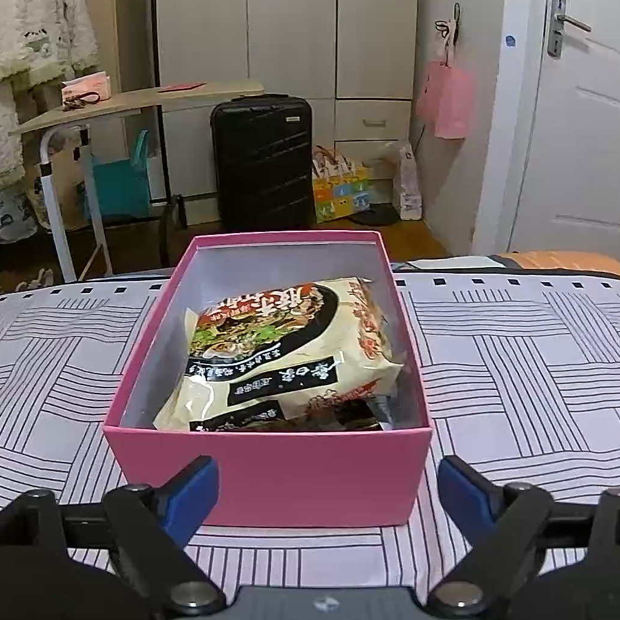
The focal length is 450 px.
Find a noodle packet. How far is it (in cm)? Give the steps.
Position in the image: (275, 356)
Opposite edges: (182, 376), (386, 338)
Apparent span = √((386 - 182)² + (376 - 338)²) = 208 px
Actual span ≈ 14.2 cm
Distance from the camera = focal length × actual span / apparent span = 450 × 14.2 / 208 = 30.7 cm
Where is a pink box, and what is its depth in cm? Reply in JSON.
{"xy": [278, 479], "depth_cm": 27.5}
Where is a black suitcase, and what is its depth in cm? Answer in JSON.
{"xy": [261, 135], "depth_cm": 141.8}
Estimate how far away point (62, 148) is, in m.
1.207
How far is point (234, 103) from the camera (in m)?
1.368
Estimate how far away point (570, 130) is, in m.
1.175
